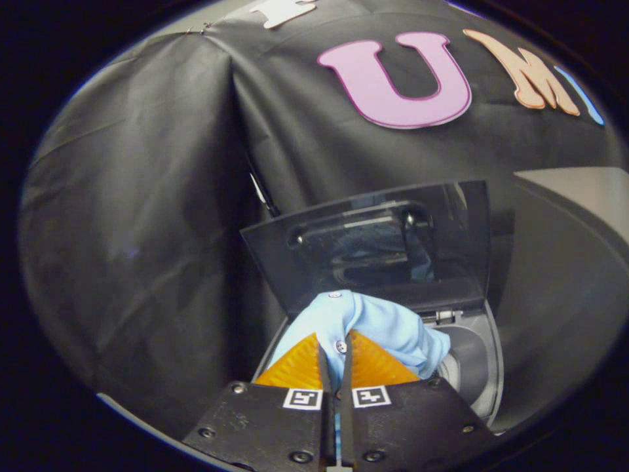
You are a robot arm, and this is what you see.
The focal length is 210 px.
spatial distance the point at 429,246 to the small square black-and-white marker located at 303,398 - 22.1 centimetres
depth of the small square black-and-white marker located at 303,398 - 5.6 centimetres
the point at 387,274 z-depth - 25.8 centimetres
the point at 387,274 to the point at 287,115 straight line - 46.5 centimetres
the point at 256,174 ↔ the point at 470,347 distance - 58.3 centimetres
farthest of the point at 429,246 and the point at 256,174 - The point at 256,174
